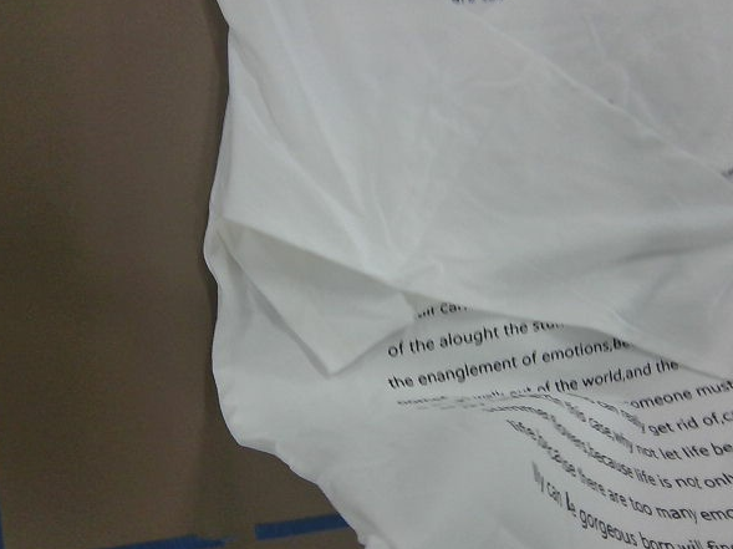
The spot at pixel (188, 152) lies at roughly 36.4 cm from the camera.
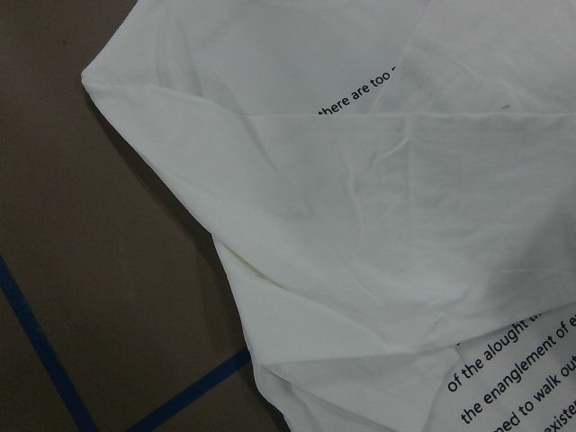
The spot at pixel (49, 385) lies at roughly 27.6 cm from the camera.
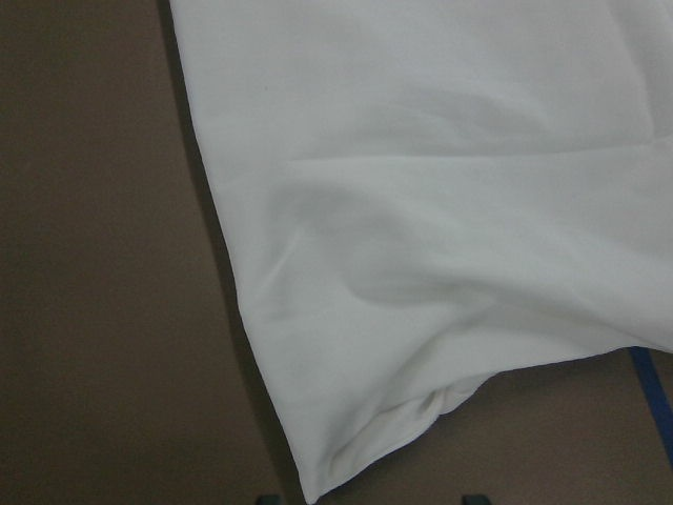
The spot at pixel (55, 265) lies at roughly 21.1 cm from the camera.
